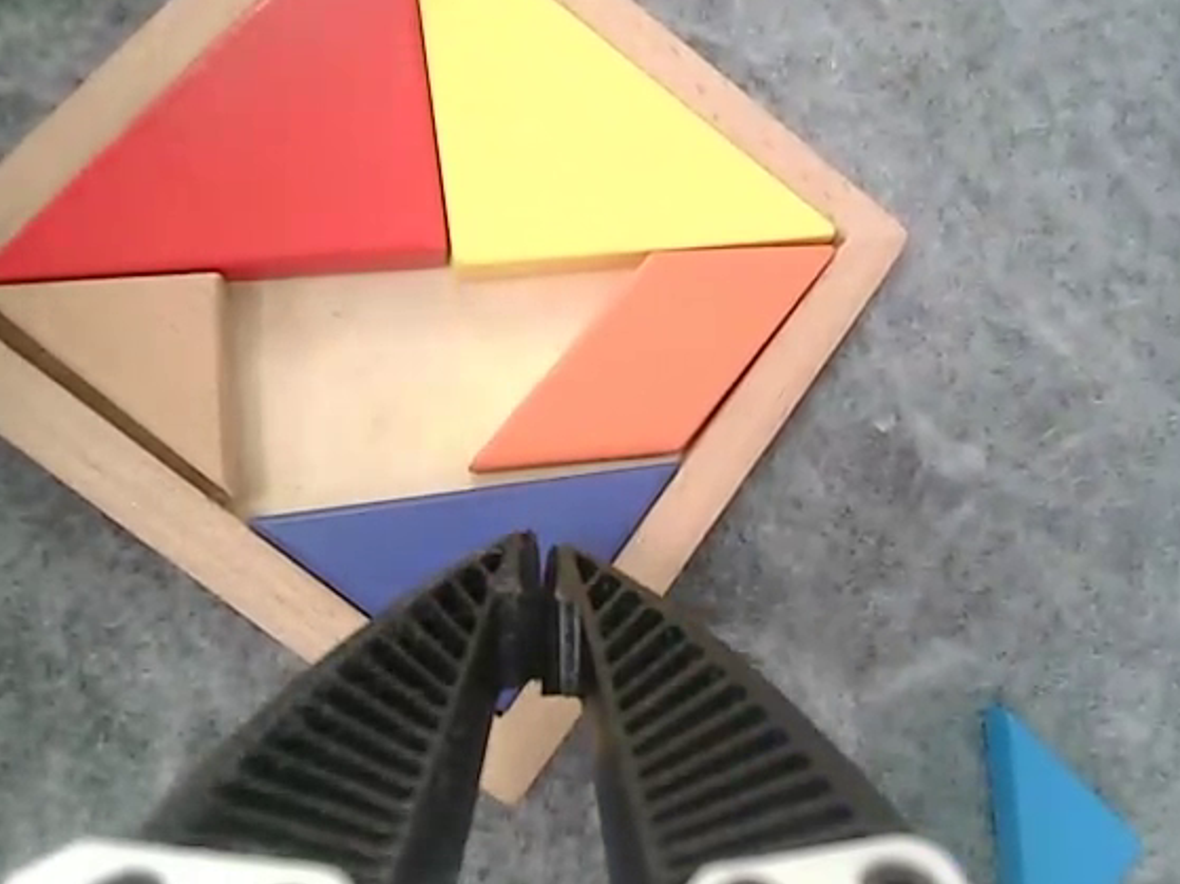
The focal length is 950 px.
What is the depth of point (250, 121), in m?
0.152
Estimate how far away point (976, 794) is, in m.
0.172
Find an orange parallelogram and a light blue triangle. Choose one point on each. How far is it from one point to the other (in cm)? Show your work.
Orange parallelogram: pixel (659, 353), depth ≈ 16.1 cm
Light blue triangle: pixel (1050, 828), depth ≈ 16.8 cm
Offset in the image plane ≈ 10.8 cm
Depth offset = 16.8 - 16.1 = 0.7 cm
Distance = sqrt(offset in the image plane^2 + depth offset^2) = sqrt(10.8^2 + 0.7^2) = 10.8 cm
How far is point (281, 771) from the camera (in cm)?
8.6
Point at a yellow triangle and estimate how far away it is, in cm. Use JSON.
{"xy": [564, 131], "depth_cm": 16.4}
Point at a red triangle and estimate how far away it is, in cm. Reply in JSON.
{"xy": [269, 150], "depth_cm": 15.2}
